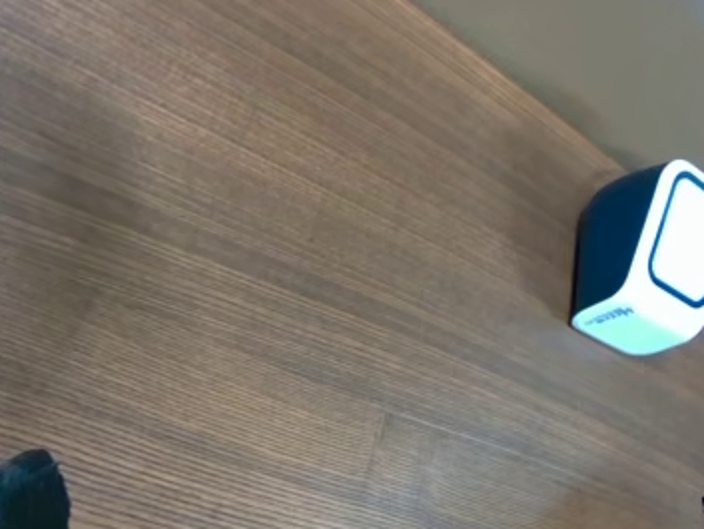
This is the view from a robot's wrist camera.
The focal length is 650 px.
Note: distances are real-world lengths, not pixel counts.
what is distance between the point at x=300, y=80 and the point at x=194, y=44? About 0.064 meters.
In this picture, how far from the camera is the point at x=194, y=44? About 0.357 meters from the camera.
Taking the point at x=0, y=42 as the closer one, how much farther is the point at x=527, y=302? The point at x=527, y=302 sits 0.141 meters further back.
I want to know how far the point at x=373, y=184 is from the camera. Depth: 0.398 meters.
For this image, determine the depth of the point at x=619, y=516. Its depth is about 0.440 meters.
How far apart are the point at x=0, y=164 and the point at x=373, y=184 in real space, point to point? The distance is about 0.199 meters.
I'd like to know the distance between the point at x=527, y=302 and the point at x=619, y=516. That's roughly 0.161 meters.
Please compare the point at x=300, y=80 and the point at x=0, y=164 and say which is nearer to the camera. I'd say the point at x=0, y=164.
